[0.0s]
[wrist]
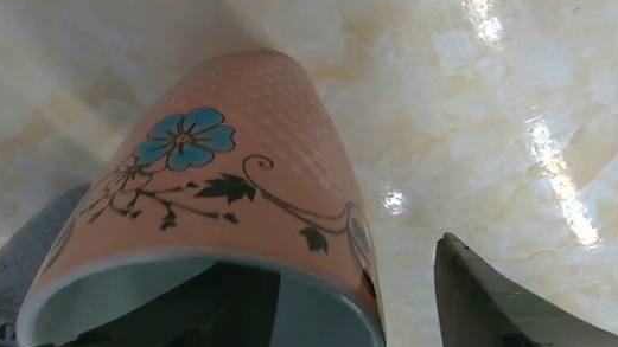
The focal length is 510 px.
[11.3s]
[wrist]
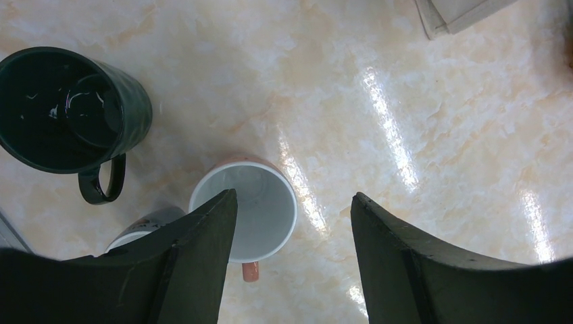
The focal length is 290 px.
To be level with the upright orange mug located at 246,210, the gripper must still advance eight centimetres.
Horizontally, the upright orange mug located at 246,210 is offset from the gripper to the left.
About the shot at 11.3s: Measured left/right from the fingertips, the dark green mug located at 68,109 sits twenty-one centimetres left.
